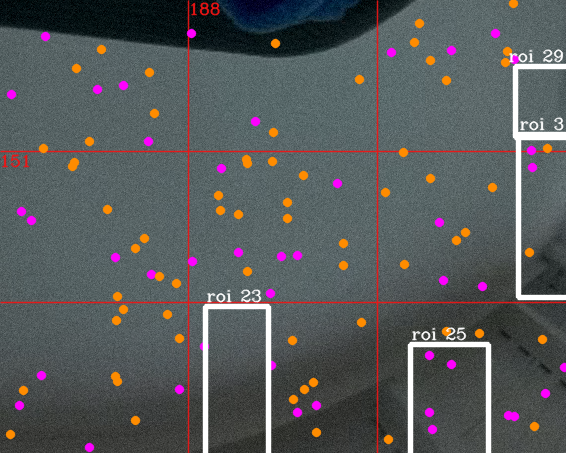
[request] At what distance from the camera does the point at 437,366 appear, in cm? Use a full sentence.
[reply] The camera sees the point at 437,366 at a depth of 199 centimeters.
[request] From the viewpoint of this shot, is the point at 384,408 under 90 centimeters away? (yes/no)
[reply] No.
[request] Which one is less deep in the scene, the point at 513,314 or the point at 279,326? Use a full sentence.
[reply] Between the point at 513,314 and the point at 279,326, the one closer to the camera is the point at 279,326.
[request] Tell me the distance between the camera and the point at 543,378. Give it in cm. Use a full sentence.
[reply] The point at 543,378 has a depth from the camera of 189 centimeters.
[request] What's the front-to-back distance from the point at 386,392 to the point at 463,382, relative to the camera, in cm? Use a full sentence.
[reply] Seen from the camera, the point at 463,382 lies further off than the point at 386,392 by about 28 centimeters.
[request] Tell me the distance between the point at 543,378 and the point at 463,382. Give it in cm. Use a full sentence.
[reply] The Euclidean distance from the point at 543,378 to the point at 463,382 measures 78 centimeters.
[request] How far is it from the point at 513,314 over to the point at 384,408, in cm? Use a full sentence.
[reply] From the point at 513,314 to the point at 384,408 it is 156 centimeters.
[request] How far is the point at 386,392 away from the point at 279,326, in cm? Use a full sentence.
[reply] The segment joining the point at 386,392 and the point at 279,326 has a length of 103 centimeters.
